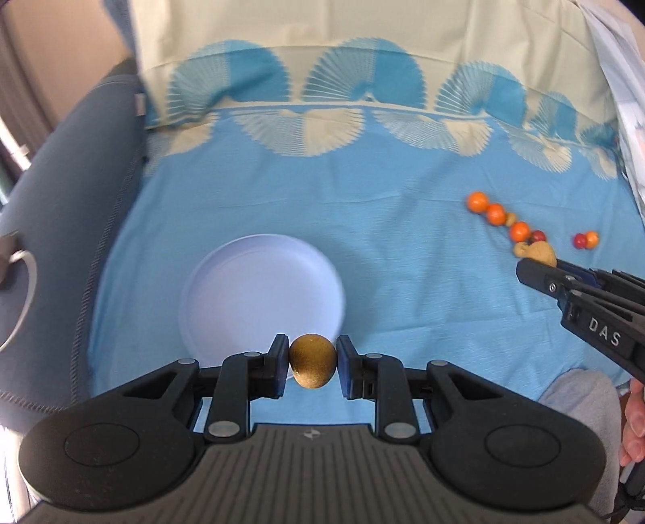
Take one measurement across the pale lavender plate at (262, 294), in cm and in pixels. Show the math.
Actual span ~ 19.5 cm
Edge pixels: (179, 312), (339, 276)
Span in pixels = sqrt((339 - 179)**2 + (312 - 276)**2) = 164 px
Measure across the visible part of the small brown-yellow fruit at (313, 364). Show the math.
Actual span ~ 2.5 cm
Edge pixels: (313, 333), (313, 389)
Span in pixels = 389 - 333 = 56 px
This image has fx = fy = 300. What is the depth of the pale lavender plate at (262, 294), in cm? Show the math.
Depth = focal length * actual span / span in pixels = 300 * 19.5 / 164 = 35.7 cm
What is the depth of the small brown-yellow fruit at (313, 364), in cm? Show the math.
Depth = focal length * actual span / span in pixels = 300 * 2.5 / 56 = 13.4 cm
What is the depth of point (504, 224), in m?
0.42
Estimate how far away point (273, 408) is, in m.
0.30
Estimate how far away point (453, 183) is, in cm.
46.3
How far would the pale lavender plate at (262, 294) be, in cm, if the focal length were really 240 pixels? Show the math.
Depth = focal length * actual span / span in pixels = 240 * 19.5 / 164 = 28.5 cm
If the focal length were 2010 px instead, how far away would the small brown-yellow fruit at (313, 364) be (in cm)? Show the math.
Depth = focal length * actual span / span in pixels = 2010 * 2.5 / 56 = 89.7 cm
